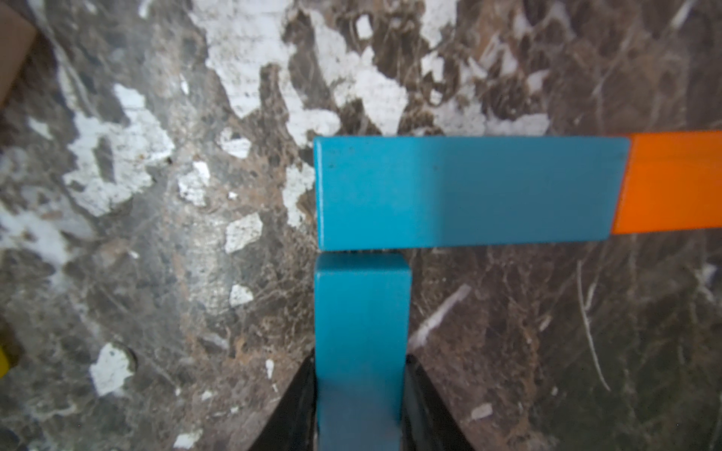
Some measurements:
**Judge whether the teal neck block at (464, 191) lies more than 100 mm away from the camera. Reply YES or NO.**
NO.

**Point (58, 37) — depth? Tell me briefly.**
Maybe 67 mm.

**How far does point (66, 71) lie from the point of view of this shot? Tell me briefly.**
Approximately 69 mm.

**distance camera point (402, 414)
Tell me briefly.**
88 mm from the camera.

**Looking at this photo, what's the depth of point (149, 172)? Tell me briefly.**
76 mm, roughly.

**distance camera point (305, 240)
Tell me briefly.**
About 85 mm from the camera.

**Let me know the depth of point (361, 212). Answer in a sentence.**
Its depth is about 70 mm.

**From the camera, how far is point (249, 29)? Answer in a sentence.**
I'd say 70 mm.

